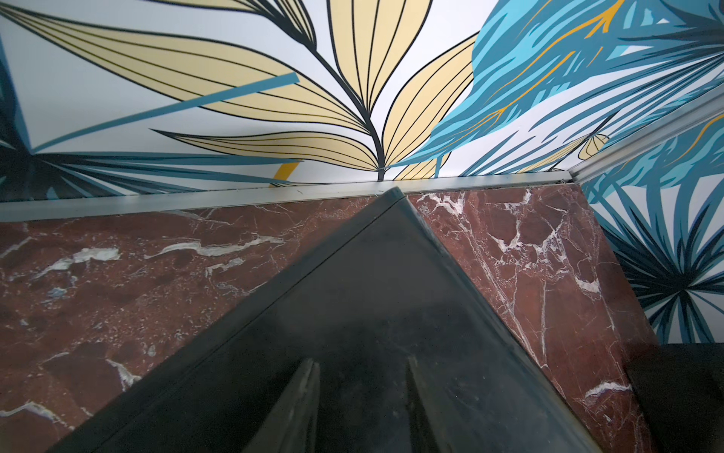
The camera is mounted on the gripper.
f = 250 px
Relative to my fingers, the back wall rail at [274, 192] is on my left.
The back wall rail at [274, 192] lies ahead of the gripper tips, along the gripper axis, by 9.8 in.
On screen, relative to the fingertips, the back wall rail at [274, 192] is higher.
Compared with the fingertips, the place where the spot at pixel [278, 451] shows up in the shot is lower.
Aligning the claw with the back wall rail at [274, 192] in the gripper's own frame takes 4.4 in left and 1.0 in down.
